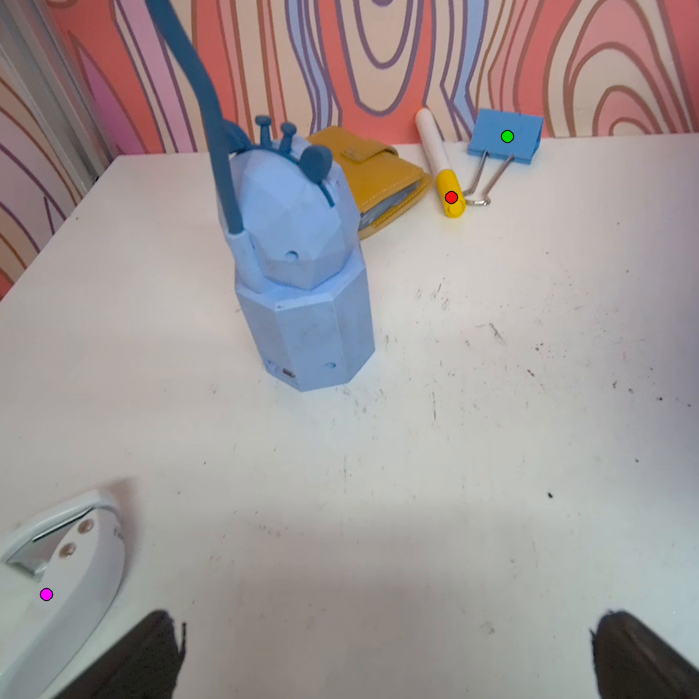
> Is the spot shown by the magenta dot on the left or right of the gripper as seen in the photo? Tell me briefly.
I'm going with left.
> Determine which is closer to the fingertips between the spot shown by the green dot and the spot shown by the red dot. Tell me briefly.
It's the spot shown by the red dot.
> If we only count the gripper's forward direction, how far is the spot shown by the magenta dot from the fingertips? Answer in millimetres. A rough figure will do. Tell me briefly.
The spot shown by the magenta dot: 41 millimeters.
